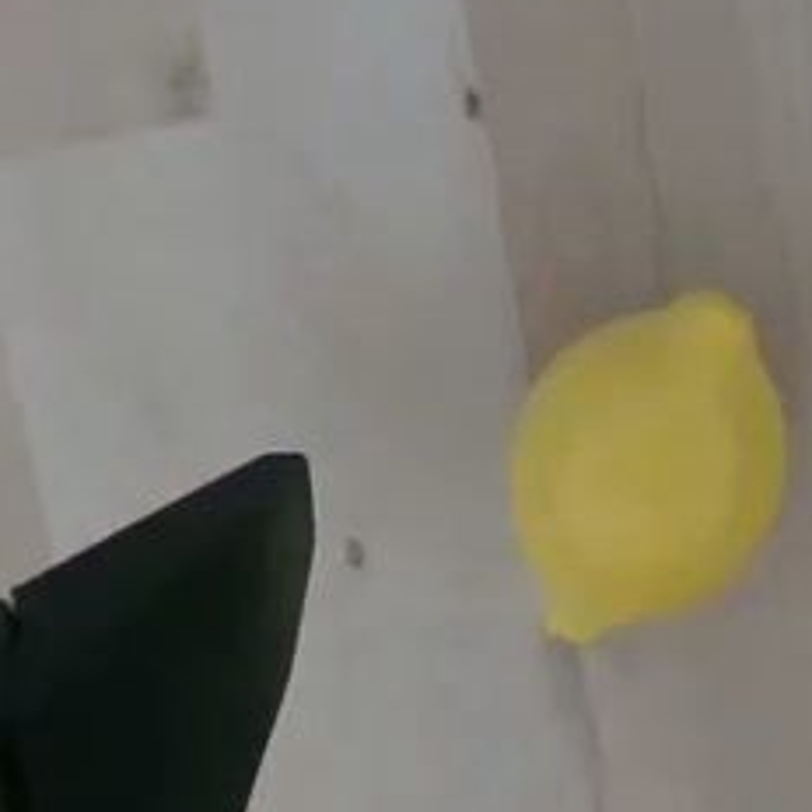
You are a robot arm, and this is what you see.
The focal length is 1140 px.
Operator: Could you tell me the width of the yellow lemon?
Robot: The yellow lemon has a width of 4 centimeters.
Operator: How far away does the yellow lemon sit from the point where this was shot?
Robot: The camera sees the yellow lemon at a depth of 17 centimeters.
